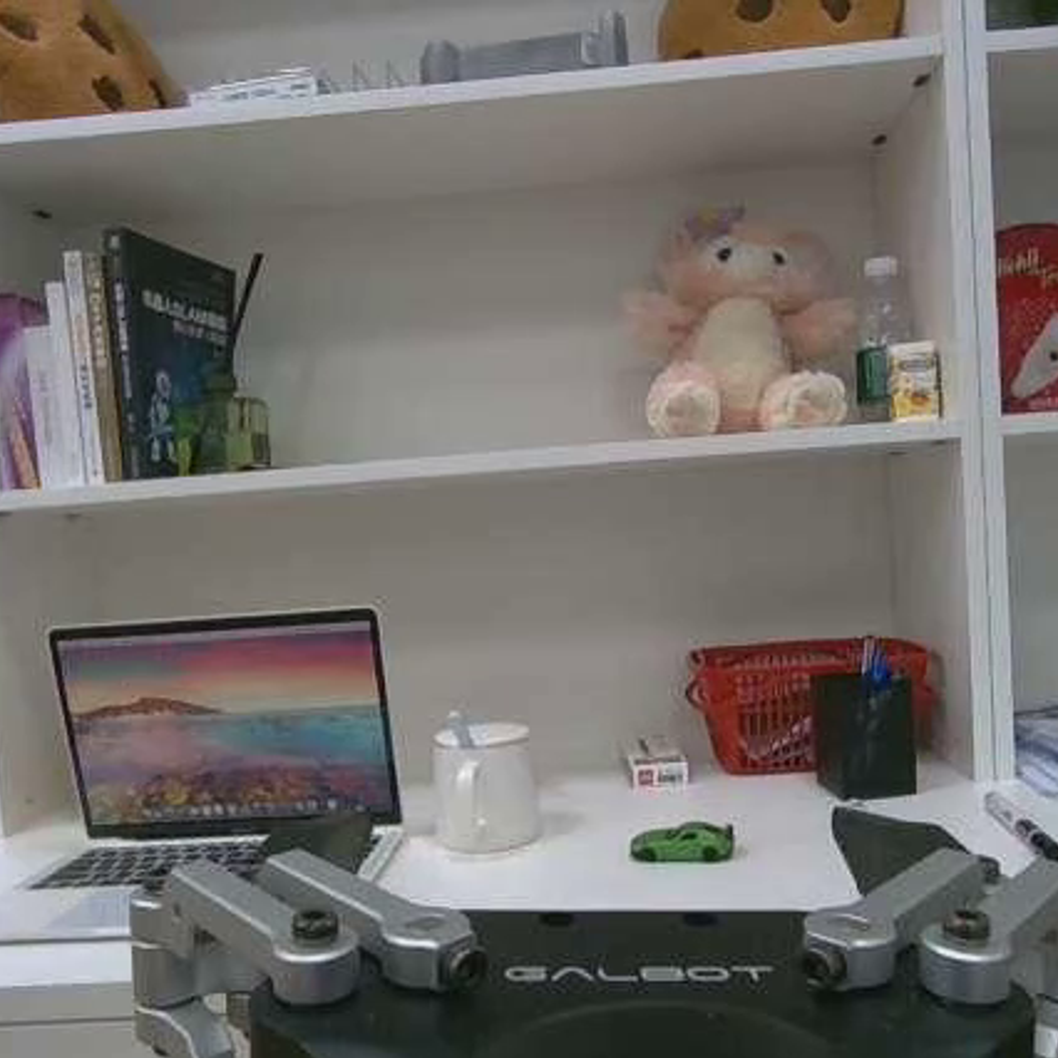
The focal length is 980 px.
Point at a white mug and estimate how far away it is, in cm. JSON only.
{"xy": [488, 805], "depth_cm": 81.9}
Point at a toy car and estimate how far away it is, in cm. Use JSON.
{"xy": [694, 843], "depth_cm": 76.1}
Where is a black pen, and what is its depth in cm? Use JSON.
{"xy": [997, 805], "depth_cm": 82.4}
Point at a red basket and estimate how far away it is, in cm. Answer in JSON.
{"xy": [748, 689], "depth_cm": 99.0}
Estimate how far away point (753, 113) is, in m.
0.963
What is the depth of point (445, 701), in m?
1.178
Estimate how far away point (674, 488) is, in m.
1.149
